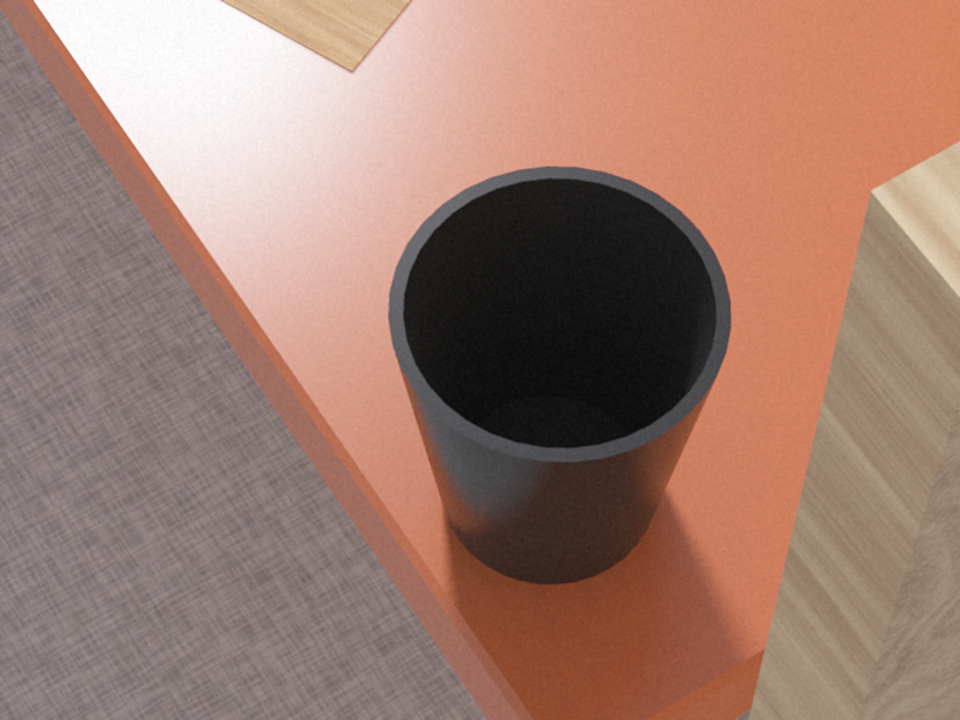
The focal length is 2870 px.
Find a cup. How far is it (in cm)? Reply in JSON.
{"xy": [556, 362], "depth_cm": 64.0}
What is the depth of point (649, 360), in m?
0.621
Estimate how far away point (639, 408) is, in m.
0.635
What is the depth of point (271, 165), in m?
0.685
